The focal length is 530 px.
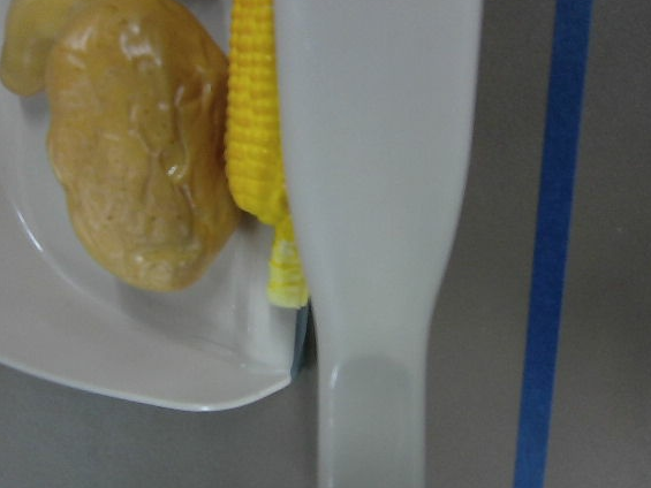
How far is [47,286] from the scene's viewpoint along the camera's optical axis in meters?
0.231

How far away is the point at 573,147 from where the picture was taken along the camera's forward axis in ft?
0.546

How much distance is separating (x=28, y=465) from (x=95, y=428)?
56 mm

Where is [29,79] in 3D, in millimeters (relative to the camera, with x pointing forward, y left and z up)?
(199, 113, 62)

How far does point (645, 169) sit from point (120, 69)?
159 mm

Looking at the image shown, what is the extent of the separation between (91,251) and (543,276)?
0.148 m

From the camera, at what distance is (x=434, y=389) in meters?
0.197

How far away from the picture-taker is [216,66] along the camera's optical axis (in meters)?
0.162

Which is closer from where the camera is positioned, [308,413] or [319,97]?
[319,97]

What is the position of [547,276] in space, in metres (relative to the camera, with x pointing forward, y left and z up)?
(0.177, -0.073, -0.011)

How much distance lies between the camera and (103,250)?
16.9 cm

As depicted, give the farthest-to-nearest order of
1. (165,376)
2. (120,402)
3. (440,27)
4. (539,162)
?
(120,402)
(165,376)
(539,162)
(440,27)

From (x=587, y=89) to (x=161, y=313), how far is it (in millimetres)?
179

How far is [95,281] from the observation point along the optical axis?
0.233m

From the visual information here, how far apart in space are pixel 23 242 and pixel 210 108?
131 mm

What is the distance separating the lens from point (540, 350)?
7.19 inches

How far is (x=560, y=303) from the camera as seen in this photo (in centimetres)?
17.7

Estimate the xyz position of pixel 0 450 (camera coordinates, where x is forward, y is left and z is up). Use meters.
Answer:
(0.279, 0.173, -0.110)

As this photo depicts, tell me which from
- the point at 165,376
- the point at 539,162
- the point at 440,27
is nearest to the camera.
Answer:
the point at 440,27

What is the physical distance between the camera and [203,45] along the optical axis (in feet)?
0.531

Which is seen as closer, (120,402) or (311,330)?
(311,330)

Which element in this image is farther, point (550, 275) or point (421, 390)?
point (550, 275)

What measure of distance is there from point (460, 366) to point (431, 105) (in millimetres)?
122
